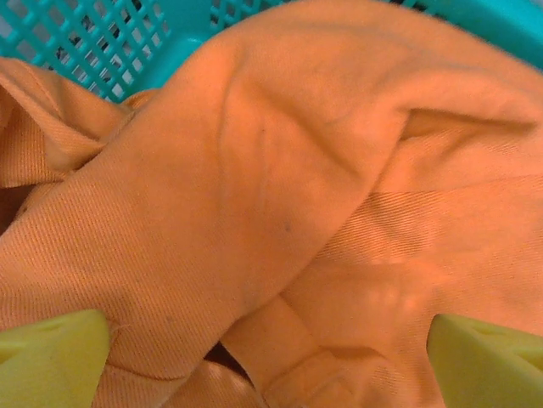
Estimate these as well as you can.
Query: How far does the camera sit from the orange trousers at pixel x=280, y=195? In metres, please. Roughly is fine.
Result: Its depth is about 0.14 m.
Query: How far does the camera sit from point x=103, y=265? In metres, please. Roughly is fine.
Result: Its depth is about 0.11 m.
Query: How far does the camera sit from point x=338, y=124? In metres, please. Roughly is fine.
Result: Its depth is about 0.13 m.
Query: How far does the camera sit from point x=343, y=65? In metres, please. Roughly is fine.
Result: Its depth is about 0.13 m.
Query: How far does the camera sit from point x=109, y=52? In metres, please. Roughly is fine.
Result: Its depth is about 0.19 m.
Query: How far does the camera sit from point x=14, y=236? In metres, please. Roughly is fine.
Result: Its depth is about 0.11 m.
